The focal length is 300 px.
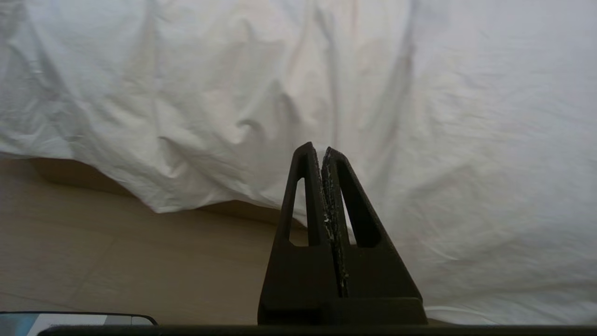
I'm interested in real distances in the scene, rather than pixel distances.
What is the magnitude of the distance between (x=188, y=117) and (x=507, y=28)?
1.388ft

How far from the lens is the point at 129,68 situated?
43.0 cm

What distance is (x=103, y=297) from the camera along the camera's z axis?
71.6 cm

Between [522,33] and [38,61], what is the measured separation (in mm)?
697

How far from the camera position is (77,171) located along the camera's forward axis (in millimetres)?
881

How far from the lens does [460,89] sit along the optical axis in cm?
33.7

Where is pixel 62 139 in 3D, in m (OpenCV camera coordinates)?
(-0.482, -0.061, 0.604)

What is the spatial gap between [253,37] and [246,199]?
0.299 m

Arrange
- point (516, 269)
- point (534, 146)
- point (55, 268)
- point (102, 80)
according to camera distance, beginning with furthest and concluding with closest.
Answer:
point (55, 268) → point (102, 80) → point (516, 269) → point (534, 146)

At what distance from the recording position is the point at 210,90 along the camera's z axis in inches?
16.84

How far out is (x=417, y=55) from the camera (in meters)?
0.348

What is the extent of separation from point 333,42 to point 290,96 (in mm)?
97

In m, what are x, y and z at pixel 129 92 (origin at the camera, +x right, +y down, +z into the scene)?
(-0.251, -0.113, 0.440)

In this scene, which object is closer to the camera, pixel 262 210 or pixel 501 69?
pixel 501 69

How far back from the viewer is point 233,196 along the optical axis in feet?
1.938

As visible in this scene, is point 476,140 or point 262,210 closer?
point 476,140

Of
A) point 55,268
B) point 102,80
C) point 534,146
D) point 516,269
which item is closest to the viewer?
point 534,146

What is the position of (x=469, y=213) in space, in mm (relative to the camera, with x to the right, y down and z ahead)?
(207, 54, 363)

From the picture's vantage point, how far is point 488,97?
0.333 metres

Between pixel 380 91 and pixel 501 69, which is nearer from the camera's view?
pixel 501 69

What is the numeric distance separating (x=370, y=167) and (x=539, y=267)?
0.239 meters

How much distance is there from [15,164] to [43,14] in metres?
0.826

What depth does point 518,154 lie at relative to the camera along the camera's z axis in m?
0.334
